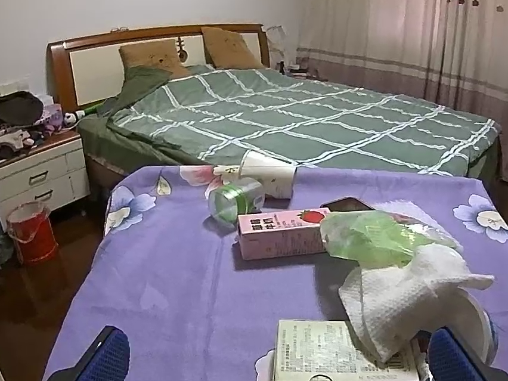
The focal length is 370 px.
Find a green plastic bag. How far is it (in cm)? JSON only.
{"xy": [366, 241], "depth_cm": 35.6}
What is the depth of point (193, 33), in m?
2.457
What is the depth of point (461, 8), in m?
2.386
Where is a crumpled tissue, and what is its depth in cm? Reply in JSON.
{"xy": [408, 303], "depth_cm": 28.1}
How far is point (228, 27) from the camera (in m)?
2.705
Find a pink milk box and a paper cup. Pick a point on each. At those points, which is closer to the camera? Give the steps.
Pink milk box: at (280, 235), depth ≈ 44.6 cm
Paper cup: at (268, 175), depth ≈ 56.8 cm
Compare the depths: 44.6 < 56.8
Closer: pink milk box
